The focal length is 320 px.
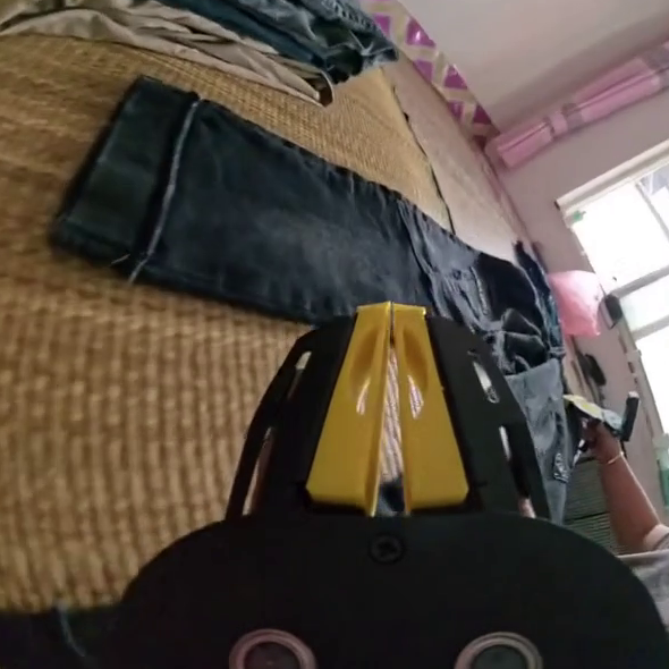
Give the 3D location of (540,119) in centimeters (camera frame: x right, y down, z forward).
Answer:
(134.6, -145.3, 153.4)

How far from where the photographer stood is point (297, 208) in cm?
23.3

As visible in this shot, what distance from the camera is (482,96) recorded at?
1.63 metres

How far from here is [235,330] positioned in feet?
0.57

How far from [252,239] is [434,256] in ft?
0.84

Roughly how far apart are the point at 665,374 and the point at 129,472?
2.25 metres

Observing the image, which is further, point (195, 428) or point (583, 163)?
point (583, 163)

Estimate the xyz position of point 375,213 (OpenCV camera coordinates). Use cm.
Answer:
(4.0, -12.4, 31.2)

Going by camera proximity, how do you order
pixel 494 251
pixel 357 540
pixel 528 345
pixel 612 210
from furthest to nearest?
1. pixel 612 210
2. pixel 494 251
3. pixel 528 345
4. pixel 357 540

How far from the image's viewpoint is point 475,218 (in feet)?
2.33

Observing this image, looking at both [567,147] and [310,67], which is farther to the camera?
[567,147]

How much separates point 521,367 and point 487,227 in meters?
0.49

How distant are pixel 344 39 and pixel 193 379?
352 millimetres

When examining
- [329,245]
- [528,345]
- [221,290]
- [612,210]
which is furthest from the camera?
[612,210]

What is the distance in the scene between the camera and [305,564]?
0.05 m

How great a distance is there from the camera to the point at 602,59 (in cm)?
112.1

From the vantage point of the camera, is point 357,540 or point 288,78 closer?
point 357,540

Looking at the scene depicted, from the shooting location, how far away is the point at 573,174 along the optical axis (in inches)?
59.77

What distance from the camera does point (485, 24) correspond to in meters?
1.13

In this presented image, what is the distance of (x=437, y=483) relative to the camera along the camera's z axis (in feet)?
0.21

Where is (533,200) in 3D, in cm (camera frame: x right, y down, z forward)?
(131.1, -89.2, 172.7)

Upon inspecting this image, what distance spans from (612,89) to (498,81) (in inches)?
31.90

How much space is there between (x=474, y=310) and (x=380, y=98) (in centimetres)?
47.8
